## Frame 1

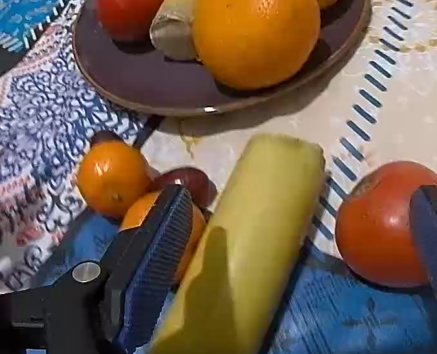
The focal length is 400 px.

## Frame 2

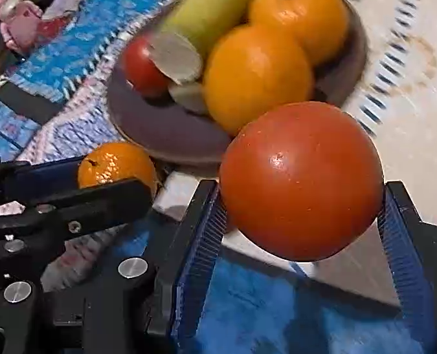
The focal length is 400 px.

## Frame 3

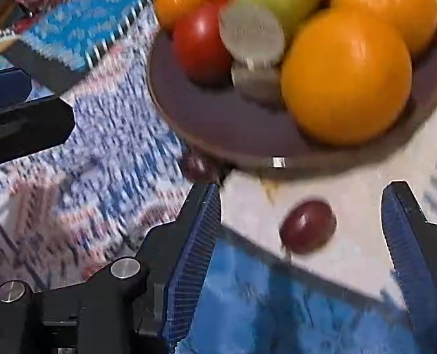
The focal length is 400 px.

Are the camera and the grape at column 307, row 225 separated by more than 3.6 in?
yep
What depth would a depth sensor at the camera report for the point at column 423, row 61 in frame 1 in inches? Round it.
approximately 7 in
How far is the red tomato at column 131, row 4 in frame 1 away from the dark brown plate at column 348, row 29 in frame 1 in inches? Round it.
approximately 5 in
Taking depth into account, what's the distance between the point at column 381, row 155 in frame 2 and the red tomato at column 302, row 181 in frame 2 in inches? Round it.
approximately 5 in
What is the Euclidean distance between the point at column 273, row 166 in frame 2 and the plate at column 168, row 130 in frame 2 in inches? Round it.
approximately 7 in
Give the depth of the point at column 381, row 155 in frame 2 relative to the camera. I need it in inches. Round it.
approximately 8 in
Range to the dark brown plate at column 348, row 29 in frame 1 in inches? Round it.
approximately 8 in
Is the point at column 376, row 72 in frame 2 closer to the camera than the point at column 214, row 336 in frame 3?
nope
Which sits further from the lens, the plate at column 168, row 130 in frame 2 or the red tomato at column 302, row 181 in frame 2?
the plate
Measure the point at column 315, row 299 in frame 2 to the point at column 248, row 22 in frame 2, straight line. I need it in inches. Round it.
approximately 7 in
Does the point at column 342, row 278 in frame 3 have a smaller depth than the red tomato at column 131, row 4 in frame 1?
yep
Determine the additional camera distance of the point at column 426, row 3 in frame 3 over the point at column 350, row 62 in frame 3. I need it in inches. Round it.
approximately 1 in
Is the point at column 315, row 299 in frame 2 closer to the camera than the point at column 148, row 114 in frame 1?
yep
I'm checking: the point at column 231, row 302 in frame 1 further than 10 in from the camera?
nope
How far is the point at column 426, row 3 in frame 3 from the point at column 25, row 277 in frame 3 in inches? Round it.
approximately 11 in
